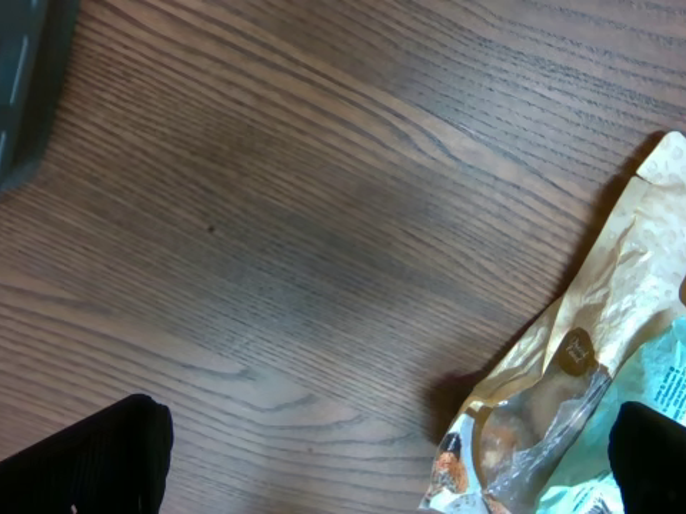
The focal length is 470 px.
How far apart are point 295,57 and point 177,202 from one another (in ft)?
0.295

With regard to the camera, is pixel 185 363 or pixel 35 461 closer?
pixel 35 461

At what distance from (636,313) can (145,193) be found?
0.238 metres

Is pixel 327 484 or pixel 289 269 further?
pixel 327 484

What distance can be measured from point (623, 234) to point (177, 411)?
25.3 centimetres

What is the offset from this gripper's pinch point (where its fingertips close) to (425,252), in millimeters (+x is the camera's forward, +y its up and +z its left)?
(139, 36, -34)

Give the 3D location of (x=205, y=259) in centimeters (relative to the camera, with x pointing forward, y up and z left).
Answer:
(24.4, -0.1, 7.0)

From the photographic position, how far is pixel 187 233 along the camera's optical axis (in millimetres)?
241

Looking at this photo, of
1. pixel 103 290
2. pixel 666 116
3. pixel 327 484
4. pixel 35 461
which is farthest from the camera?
pixel 327 484

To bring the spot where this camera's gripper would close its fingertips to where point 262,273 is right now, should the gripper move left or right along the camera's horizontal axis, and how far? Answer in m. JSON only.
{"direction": "left", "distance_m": 0.049}

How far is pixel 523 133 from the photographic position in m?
0.214

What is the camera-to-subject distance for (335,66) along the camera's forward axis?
0.700 ft

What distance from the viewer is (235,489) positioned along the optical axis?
284 mm

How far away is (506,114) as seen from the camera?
21.3cm

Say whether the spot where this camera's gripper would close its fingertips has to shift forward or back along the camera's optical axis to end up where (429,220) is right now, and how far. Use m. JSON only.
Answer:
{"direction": "forward", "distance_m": 0.135}

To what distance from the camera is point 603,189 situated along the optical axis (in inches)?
8.59

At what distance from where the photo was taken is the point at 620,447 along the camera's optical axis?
8.7cm

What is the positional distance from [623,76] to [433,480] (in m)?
0.219

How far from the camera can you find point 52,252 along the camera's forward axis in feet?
0.820

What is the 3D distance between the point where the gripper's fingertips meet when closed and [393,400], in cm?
17.2

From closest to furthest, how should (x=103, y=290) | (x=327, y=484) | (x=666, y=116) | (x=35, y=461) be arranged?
(x=35, y=461) → (x=666, y=116) → (x=103, y=290) → (x=327, y=484)

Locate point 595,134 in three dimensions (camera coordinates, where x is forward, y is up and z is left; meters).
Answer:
(0.212, 0.059, -0.121)

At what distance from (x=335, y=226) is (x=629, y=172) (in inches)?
5.81

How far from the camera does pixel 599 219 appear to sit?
0.729ft

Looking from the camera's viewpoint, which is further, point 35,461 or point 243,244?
point 243,244

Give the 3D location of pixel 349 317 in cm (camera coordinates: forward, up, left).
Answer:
(24.7, -3.2, -0.4)

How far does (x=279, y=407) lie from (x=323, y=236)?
103 mm
